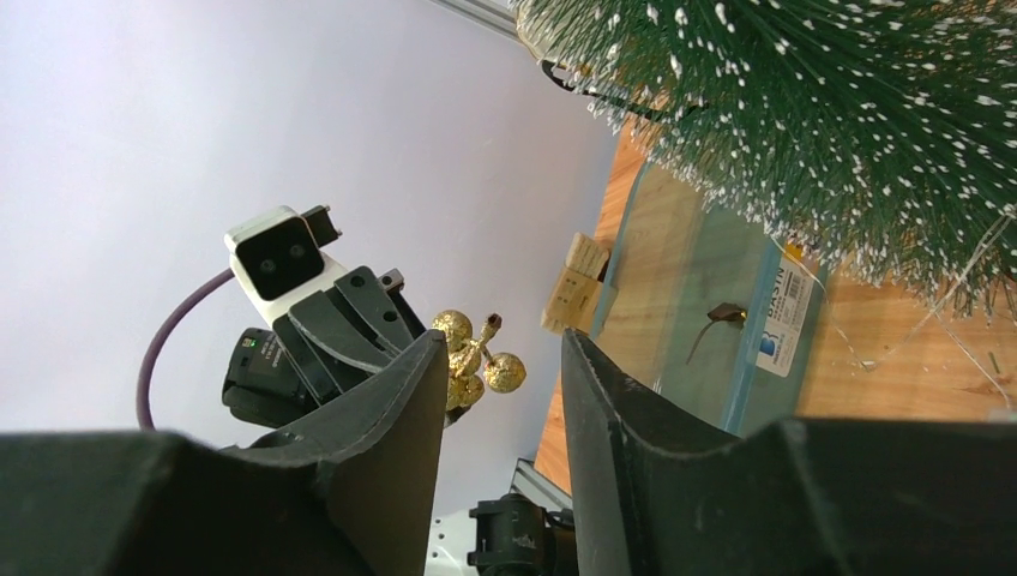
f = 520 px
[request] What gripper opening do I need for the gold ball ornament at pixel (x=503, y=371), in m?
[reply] Around 0.013 metres
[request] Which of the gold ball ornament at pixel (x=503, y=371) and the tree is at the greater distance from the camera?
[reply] The gold ball ornament
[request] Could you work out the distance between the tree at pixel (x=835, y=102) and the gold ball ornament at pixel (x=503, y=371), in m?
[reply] Around 0.118 metres
